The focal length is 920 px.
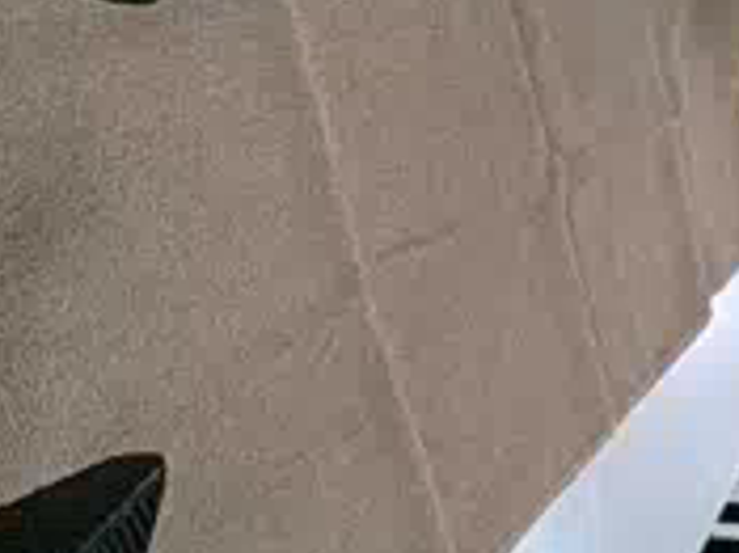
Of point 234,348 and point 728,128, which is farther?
point 728,128

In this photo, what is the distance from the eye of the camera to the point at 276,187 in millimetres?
384

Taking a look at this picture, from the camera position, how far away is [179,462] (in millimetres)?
343

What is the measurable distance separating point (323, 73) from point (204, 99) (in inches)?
2.65

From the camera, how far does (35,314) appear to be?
30.9cm

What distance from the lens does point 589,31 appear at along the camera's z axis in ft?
1.955

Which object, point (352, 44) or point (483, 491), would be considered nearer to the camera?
point (352, 44)

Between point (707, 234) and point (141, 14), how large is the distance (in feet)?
1.735

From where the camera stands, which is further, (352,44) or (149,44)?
(352,44)

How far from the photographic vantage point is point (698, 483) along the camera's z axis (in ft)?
2.235

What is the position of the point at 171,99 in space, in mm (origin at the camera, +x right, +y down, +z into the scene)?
(-71, -66, 349)

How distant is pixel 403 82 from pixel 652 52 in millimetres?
313

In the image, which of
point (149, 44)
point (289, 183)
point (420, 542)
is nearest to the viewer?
point (149, 44)

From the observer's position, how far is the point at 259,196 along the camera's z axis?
0.377 m

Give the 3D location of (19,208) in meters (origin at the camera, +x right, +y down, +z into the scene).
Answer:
(-0.107, -0.022, 0.306)

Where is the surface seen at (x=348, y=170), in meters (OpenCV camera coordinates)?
(-0.008, -0.048, 0.415)

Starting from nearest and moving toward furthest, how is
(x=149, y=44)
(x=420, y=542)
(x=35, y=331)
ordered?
(x=35, y=331) → (x=149, y=44) → (x=420, y=542)

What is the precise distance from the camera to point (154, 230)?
0.340m

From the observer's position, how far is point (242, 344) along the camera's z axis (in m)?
0.367

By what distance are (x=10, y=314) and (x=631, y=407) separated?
0.421 m

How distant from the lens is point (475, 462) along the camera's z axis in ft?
1.544

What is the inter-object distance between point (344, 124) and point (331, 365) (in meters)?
0.107
